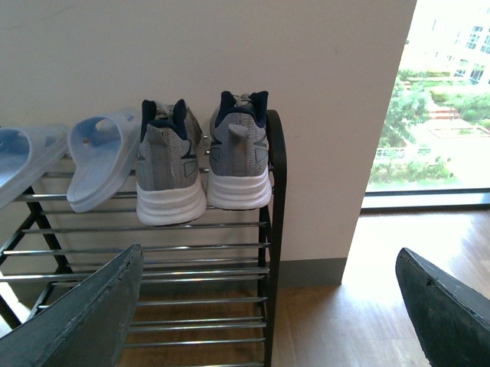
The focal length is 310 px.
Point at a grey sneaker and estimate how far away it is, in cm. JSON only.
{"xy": [169, 189], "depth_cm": 34.3}
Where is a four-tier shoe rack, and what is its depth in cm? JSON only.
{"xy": [254, 319], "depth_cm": 74.7}
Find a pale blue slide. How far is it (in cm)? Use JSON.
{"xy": [31, 149], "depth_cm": 39.9}
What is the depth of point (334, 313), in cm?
81.1
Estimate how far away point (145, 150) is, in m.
0.34
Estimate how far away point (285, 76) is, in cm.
51.0
